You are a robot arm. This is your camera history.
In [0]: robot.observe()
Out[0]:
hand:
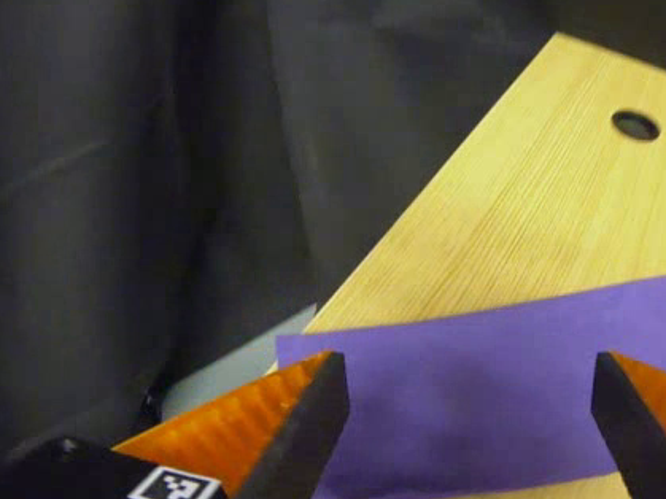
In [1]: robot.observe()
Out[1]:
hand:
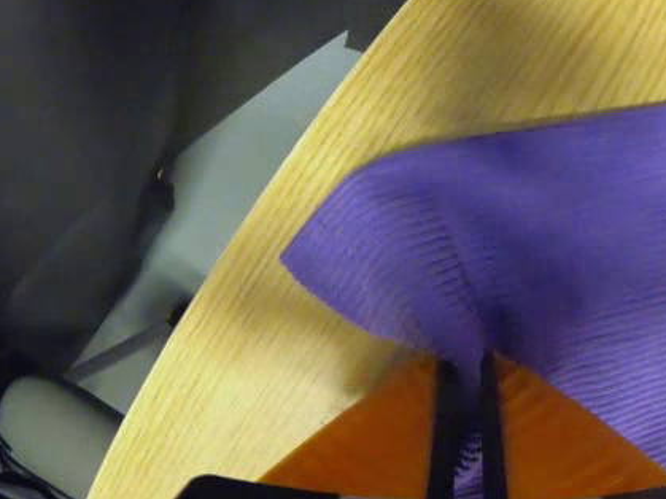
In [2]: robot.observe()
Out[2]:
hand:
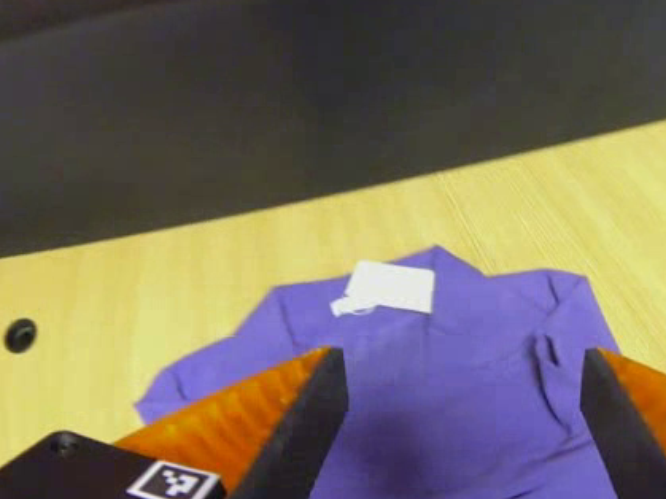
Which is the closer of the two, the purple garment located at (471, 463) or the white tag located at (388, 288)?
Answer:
purple garment
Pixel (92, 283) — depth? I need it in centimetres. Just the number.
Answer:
60.8
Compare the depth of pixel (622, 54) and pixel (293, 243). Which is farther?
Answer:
pixel (293, 243)
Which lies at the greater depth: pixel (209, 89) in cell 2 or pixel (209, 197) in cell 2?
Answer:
pixel (209, 197) in cell 2
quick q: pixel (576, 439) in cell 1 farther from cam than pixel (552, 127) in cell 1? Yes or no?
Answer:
No
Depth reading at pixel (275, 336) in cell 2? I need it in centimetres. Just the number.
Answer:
50.5
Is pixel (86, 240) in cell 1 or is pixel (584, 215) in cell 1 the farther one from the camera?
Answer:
pixel (86, 240) in cell 1
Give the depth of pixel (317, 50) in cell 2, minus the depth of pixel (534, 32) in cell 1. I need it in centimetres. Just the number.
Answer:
26.8
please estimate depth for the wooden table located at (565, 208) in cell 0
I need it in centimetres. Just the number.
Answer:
39.4
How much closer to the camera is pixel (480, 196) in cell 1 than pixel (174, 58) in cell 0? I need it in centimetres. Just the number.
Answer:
44.3
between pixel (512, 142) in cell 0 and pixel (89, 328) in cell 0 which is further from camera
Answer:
pixel (89, 328) in cell 0
